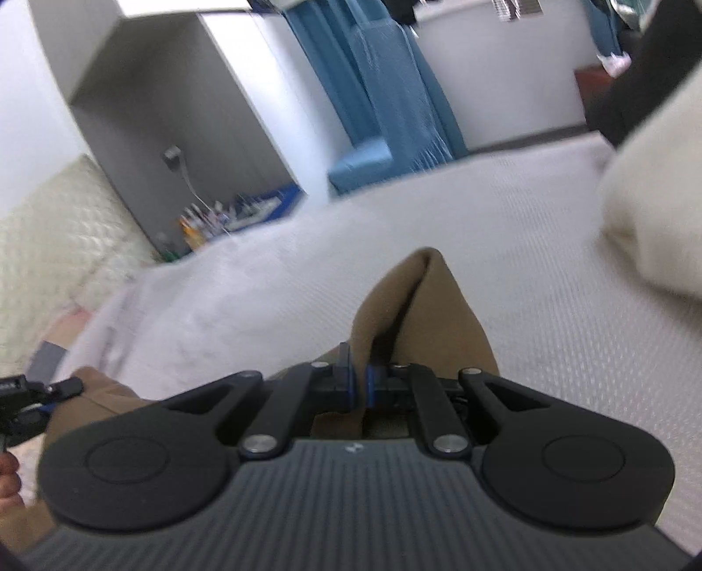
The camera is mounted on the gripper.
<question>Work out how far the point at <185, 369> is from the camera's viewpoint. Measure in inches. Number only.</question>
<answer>15.2</answer>
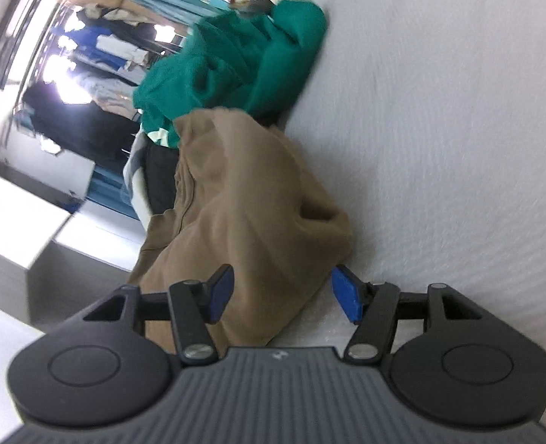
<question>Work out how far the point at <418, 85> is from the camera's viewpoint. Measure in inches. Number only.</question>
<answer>6.9</answer>
